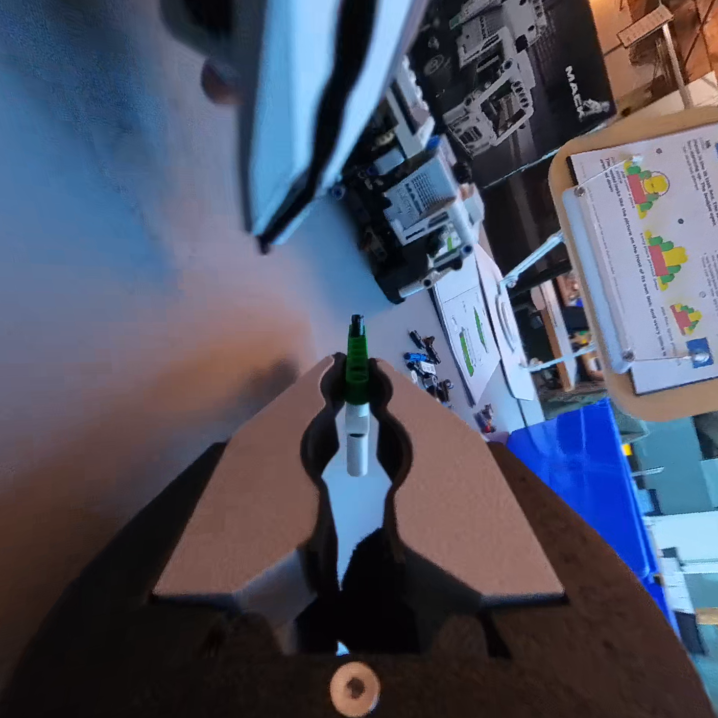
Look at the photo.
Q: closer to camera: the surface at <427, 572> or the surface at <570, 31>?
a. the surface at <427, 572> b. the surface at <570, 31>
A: a.
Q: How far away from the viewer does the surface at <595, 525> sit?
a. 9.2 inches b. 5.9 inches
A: a.
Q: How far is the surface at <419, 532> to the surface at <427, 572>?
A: 0.3 inches
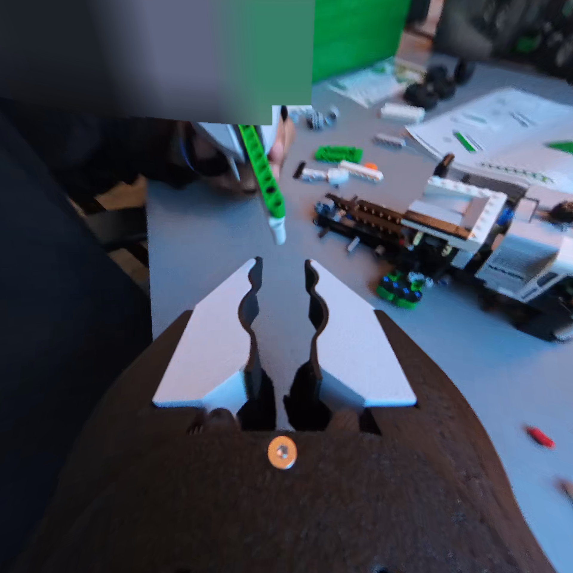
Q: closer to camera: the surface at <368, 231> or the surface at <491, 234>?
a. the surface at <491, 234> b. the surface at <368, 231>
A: a.
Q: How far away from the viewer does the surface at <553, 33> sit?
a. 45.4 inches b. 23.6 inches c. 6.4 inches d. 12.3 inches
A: d.
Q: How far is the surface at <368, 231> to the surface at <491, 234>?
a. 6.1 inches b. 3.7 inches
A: b.
